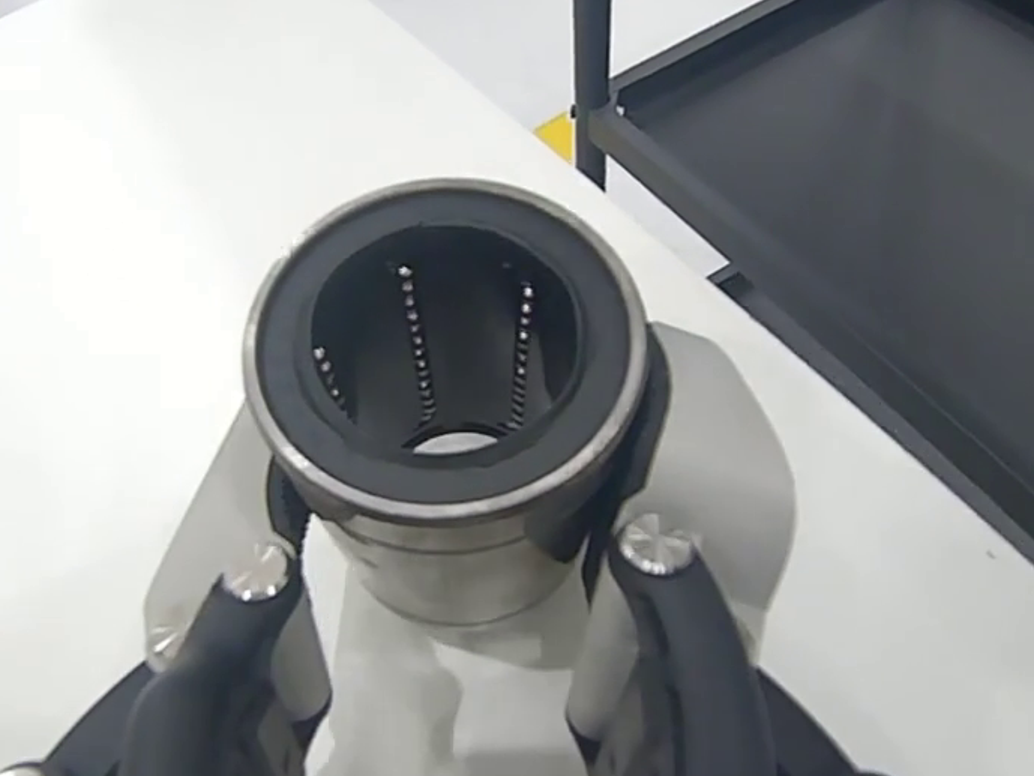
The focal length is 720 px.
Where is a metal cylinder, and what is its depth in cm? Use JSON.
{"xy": [446, 351], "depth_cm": 12.1}
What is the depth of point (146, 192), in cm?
22.3
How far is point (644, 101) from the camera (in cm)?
50.4
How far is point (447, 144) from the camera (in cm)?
21.6
